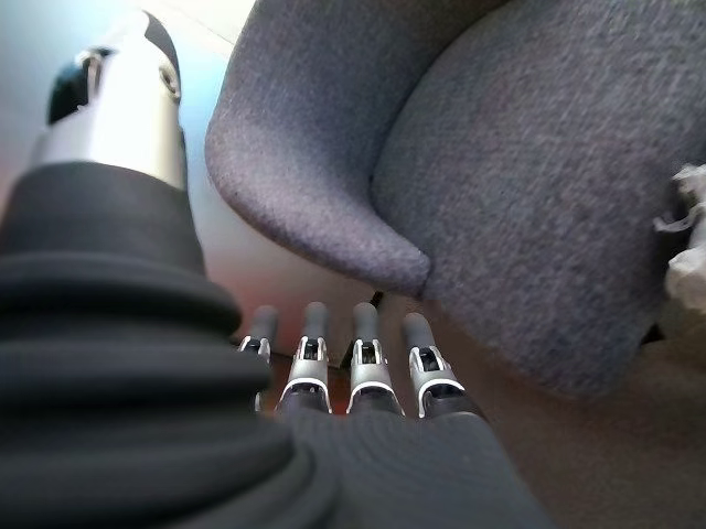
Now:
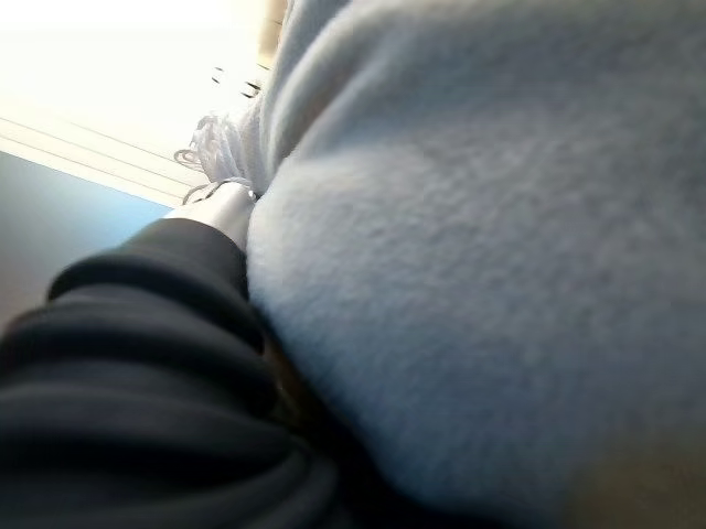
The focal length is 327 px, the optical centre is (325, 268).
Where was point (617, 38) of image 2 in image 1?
out of view
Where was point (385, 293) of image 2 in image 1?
out of view
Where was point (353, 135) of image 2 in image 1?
out of view
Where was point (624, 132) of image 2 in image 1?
out of view
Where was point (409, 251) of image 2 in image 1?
out of view
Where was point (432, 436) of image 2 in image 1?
out of view
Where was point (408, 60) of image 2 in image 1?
out of view
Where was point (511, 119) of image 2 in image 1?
out of view
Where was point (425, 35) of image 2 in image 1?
out of view
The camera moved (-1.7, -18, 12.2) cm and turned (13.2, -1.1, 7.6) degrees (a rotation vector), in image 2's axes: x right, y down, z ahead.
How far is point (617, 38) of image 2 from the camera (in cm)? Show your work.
In image 1: out of view, so can't triangulate
Depth ~ 4.6 cm
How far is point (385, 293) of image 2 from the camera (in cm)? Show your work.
In image 1: out of view, so can't triangulate
Depth ~ 5.4 cm
